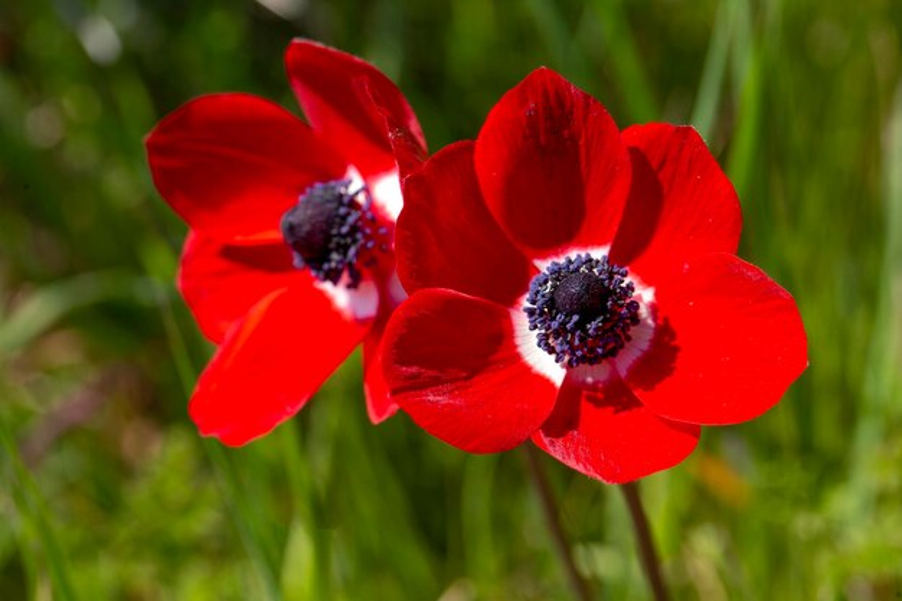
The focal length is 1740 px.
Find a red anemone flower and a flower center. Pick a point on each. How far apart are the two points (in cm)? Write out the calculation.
Red anemone flower: at (582, 291), depth ~ 21.2 cm
Flower center: at (582, 309), depth ~ 21.1 cm
Difference in the image plane ~ 0.2 cm
Depth difference = 21.2 - 21.1 = 0.1 cm
Total distance = sqrt(difference in the image plane**2 + depth difference**2) = sqrt(0.2**2 + 0.1**2) = 0.2 cm
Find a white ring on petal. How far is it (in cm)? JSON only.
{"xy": [621, 356], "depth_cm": 21.6}
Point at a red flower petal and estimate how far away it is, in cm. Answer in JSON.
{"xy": [237, 165], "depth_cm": 24.1}
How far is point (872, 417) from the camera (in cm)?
29.7
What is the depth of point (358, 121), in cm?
23.2
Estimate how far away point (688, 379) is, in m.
0.207
